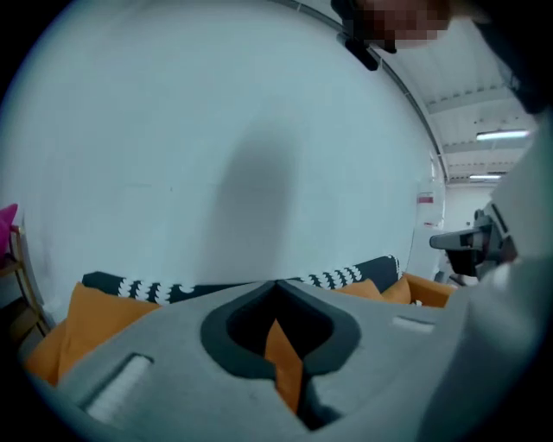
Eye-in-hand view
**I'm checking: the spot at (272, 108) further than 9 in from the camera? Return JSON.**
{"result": true}

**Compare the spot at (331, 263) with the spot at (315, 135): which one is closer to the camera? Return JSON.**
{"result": "spot at (315, 135)"}

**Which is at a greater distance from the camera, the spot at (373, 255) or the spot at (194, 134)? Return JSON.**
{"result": "spot at (373, 255)"}

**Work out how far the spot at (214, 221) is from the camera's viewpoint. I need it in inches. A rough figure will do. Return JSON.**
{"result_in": 14}

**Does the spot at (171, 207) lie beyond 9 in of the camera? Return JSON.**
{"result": true}

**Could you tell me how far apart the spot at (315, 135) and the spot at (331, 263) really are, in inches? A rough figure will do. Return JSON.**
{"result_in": 20}

